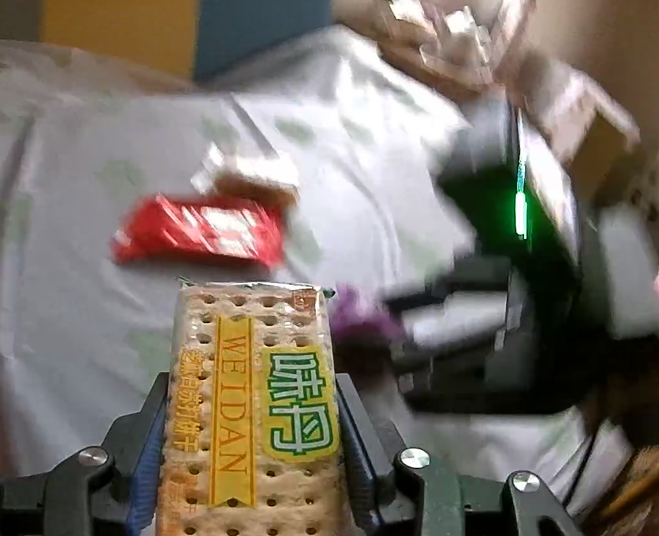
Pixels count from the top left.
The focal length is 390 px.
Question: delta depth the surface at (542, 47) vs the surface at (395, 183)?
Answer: 103.4 cm.

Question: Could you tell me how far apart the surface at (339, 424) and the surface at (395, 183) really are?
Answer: 36.7 cm.

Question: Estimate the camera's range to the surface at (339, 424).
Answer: 9.7 cm.

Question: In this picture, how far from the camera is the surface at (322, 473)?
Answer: 8.6 cm.

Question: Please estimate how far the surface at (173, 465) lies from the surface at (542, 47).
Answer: 207.8 cm.

